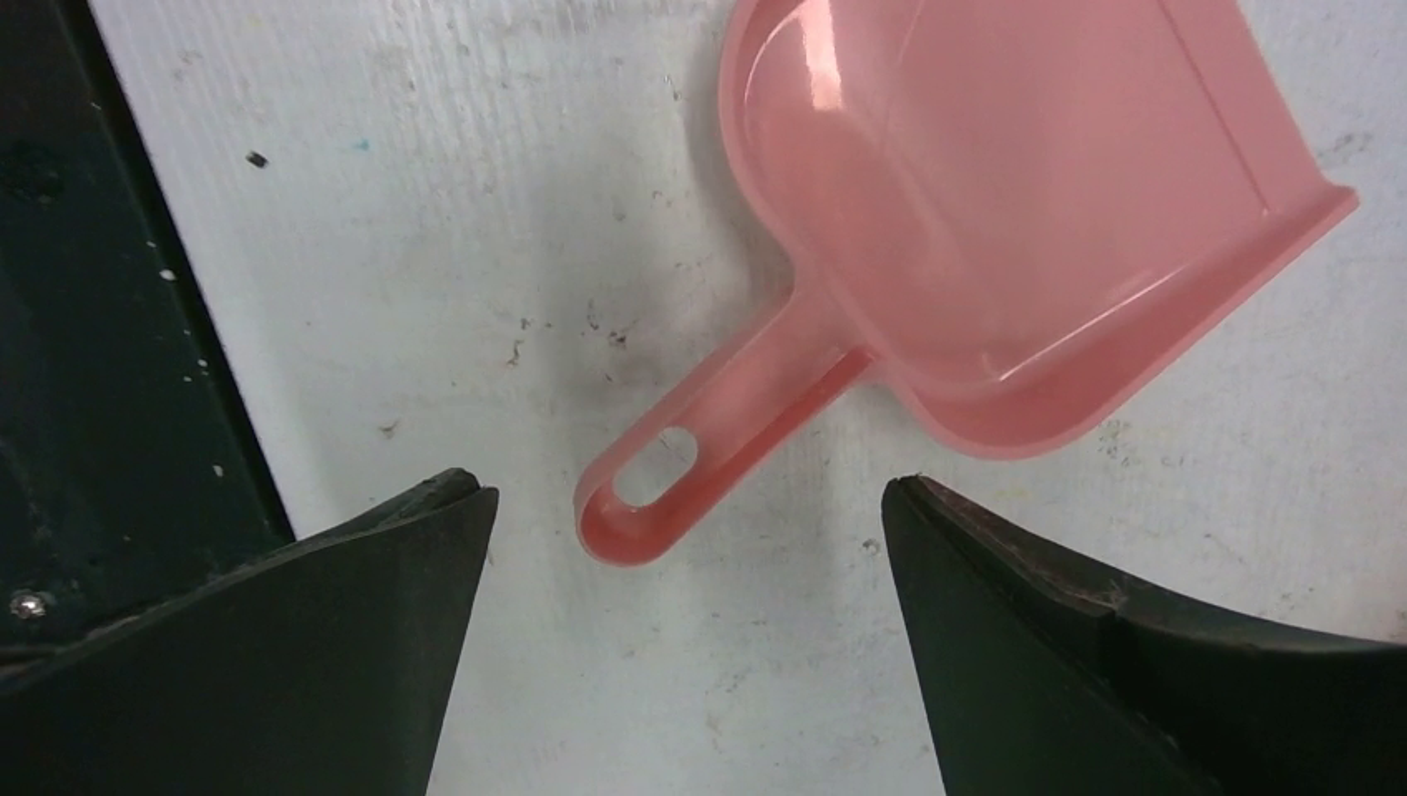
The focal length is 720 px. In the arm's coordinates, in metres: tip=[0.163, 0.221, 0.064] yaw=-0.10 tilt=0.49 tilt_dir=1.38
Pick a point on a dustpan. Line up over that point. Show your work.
Dustpan: pixel (1032, 183)
Spot straight below the gripper: (676, 389)
Gap right in the picture: about 0.094 m
Gap up in the picture: about 0.055 m
Picture right, in the arm's axes = (cos(yaw), sin(yaw)) = (cos(-0.10), sin(-0.10)) = (0.995, -0.100)
Picture up, in the arm's axes = (-sin(yaw), cos(yaw)) = (0.100, 0.995)
Move = gap right * picture right + gap up * picture up = 0.094 * (0.995, -0.100) + 0.055 * (0.100, 0.995) = (0.099, 0.045) m
New position = tip + move = (0.163, 0.221) + (0.099, 0.045) = (0.262, 0.266) m
Distance to move = sqrt(0.099^2 + 0.045^2) = 0.109 m
Lined up before the move (within 0.02 m)? 0.109 >= 0.02, so no
